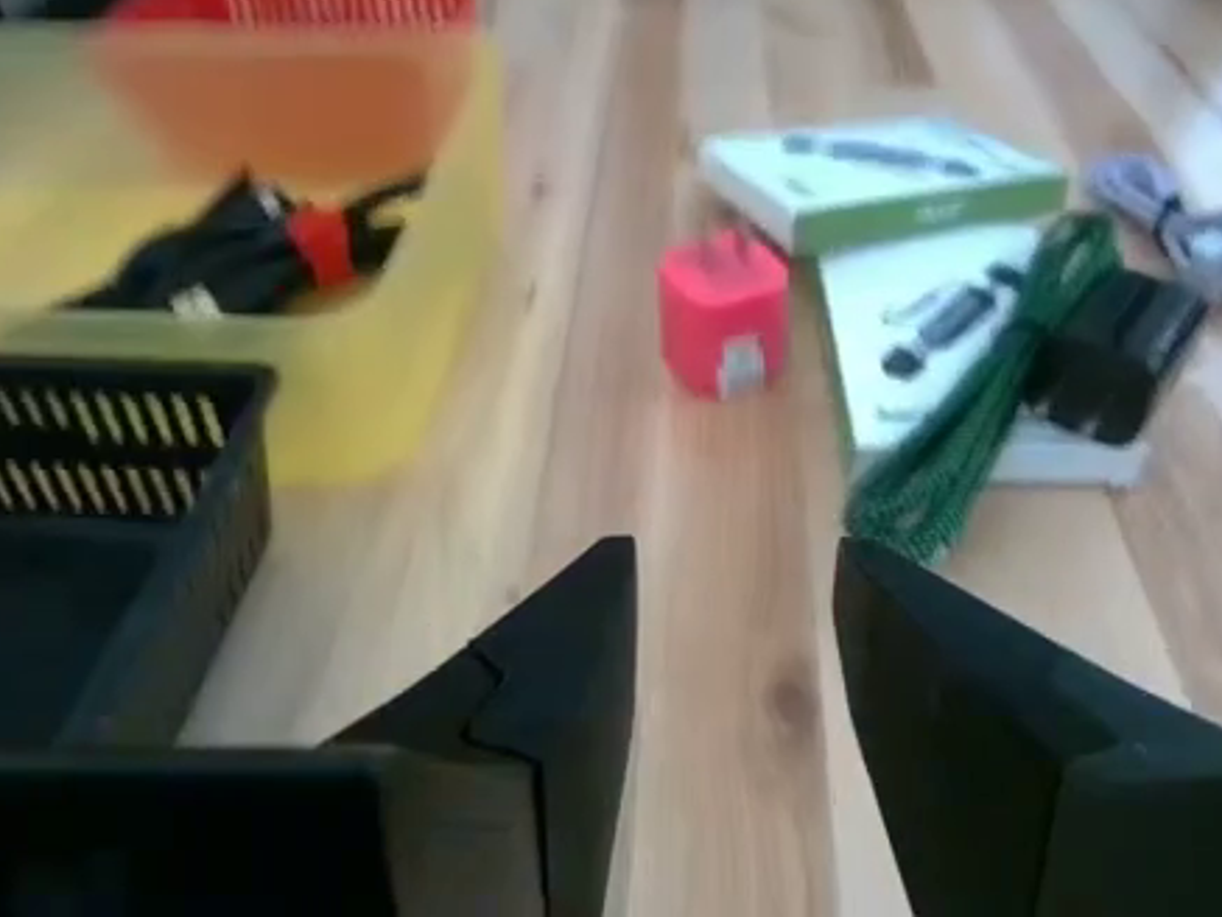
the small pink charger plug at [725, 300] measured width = 3.9cm
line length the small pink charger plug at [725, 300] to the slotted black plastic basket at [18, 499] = 20.6cm
